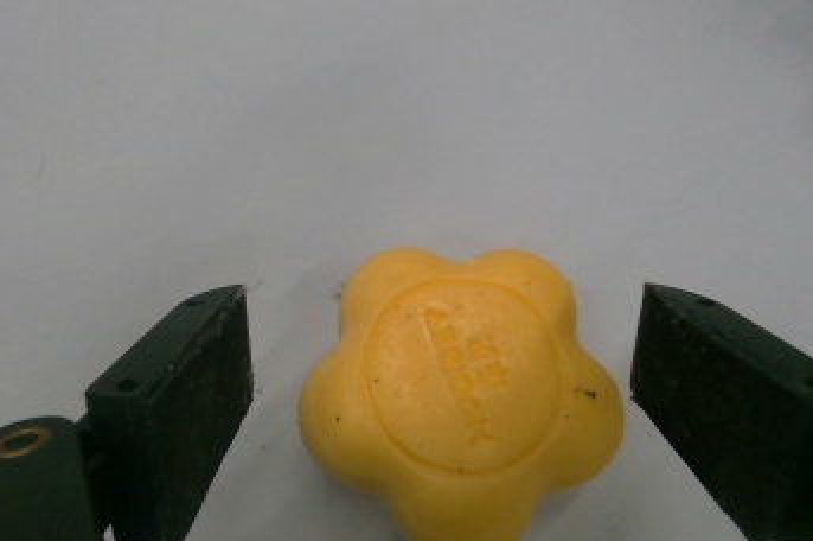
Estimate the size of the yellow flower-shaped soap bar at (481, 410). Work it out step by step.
Actual span ≈ 5.9 cm
Edge pixels: (350, 279), (558, 488)
Span in the image = √((558 - 350)² + (488 - 279)²) = 295 px
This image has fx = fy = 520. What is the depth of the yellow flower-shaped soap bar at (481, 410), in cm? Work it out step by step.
Depth = focal length · actual span / span in the image = 520 · 5.9 / 295 = 10.4 cm
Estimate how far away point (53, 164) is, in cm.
16.0
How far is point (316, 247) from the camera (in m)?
0.149
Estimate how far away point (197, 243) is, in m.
0.149
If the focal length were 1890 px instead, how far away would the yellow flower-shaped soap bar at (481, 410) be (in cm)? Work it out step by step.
Depth = focal length · actual span / span in the image = 1890 · 5.9 / 295 = 37.8 cm
